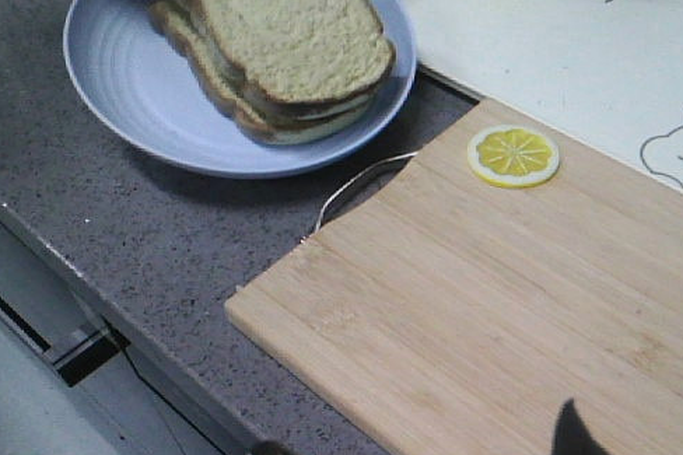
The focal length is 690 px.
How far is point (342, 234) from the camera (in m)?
0.40
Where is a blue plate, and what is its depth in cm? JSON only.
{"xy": [139, 86], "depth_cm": 49.7}
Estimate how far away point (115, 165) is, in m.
0.46
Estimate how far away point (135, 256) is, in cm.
40.8
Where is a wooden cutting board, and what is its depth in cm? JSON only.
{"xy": [462, 305], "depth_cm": 36.7}
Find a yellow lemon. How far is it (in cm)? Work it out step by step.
Location: (510, 156)
Opposite edges: (468, 156), (559, 156)
Size in the image = 559 - 468 = 91 px
Physical size ≈ 5.7 cm
Distance = focal length * physical size / size in the image = 690 * 5.7 / 91 = 43.2 cm
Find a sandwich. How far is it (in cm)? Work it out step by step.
Location: (291, 55)
Opposite edges: (189, 60), (393, 60)
Size in the image = 393 - 189 = 204 px
Physical size ≈ 13.5 cm
Distance = focal length * physical size / size in the image = 690 * 13.5 / 204 = 45.7 cm
